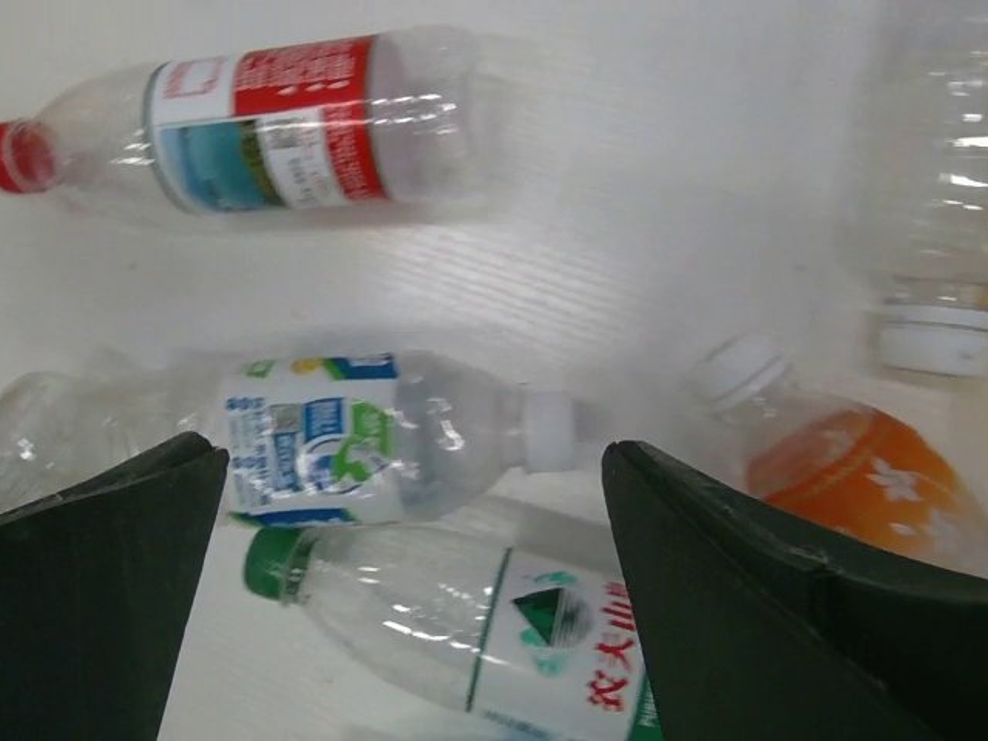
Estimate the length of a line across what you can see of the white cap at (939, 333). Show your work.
True size ~ 2.2 cm
Edge pixels: (937, 373), (941, 305)
Size in the image = sqrt((941 - 937)**2 + (373 - 305)**2) = 68 px
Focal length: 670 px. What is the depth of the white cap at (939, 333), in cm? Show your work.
Depth = focal length * true size / size in the image = 670 * 2.2 / 68 = 21.7 cm
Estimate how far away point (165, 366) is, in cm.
32.5
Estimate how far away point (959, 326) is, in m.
0.21
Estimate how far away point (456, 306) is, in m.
0.29
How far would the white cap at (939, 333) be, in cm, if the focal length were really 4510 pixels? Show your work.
Depth = focal length * true size / size in the image = 4510 * 2.2 / 68 = 145.9 cm
